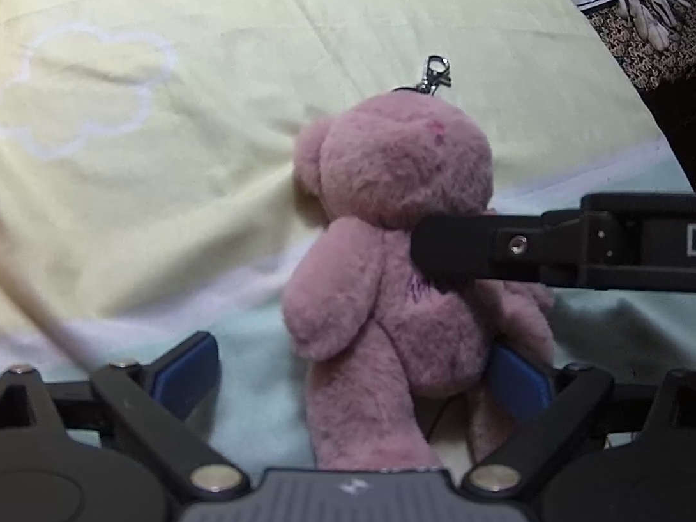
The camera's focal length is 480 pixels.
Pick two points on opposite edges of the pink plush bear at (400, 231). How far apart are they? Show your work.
Actual size ~ 10.3 cm
Opposite edges: (371, 97), (437, 398)
Size in the image = sqrt((437 - 371)**2 + (398 - 97)**2) = 308 px
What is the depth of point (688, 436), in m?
0.060
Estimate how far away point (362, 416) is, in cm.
13.0
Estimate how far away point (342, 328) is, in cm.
13.3
